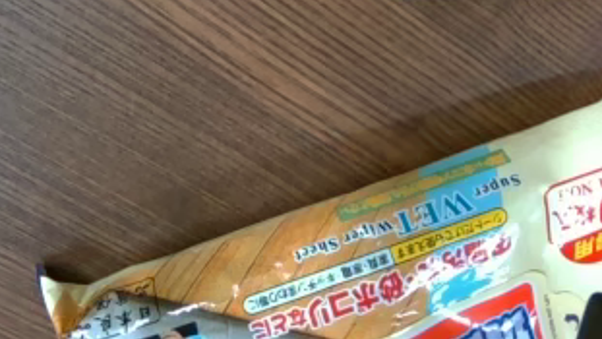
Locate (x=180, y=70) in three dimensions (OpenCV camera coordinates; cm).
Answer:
(-3.7, -3.0, 18.9)

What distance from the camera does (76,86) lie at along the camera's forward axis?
7.31 inches

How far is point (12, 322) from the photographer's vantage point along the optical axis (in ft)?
0.683

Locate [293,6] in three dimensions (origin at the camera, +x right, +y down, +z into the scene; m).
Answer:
(-0.002, -0.049, 0.187)

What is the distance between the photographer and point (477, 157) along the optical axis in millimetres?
196

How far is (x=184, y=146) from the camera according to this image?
0.645ft

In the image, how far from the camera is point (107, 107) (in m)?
0.189

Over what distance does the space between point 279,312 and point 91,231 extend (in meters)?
0.066

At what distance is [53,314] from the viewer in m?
0.192

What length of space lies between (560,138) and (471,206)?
0.036m

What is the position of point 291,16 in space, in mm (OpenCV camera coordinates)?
(-3, -46, 188)

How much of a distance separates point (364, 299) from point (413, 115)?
0.196ft

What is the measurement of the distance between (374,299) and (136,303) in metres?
0.069

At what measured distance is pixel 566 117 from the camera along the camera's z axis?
0.199 meters

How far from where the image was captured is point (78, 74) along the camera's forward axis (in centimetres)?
18.5

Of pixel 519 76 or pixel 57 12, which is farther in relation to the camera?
pixel 519 76

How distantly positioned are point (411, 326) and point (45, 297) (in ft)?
0.370

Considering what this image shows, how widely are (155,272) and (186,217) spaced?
2.0 cm

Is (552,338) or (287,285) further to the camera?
(552,338)

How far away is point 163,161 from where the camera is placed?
19.7 cm

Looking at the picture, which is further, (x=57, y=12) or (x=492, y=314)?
(x=492, y=314)
